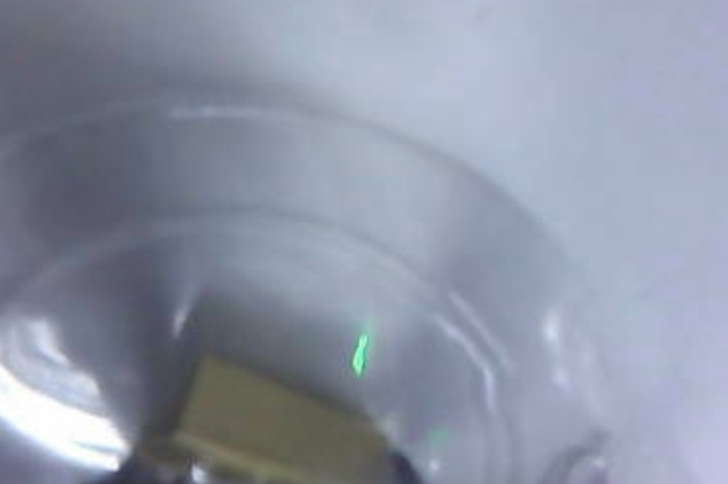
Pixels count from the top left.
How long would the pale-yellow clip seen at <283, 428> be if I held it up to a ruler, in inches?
1.0 inches
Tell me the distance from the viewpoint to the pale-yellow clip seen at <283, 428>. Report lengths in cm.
10.0 centimeters
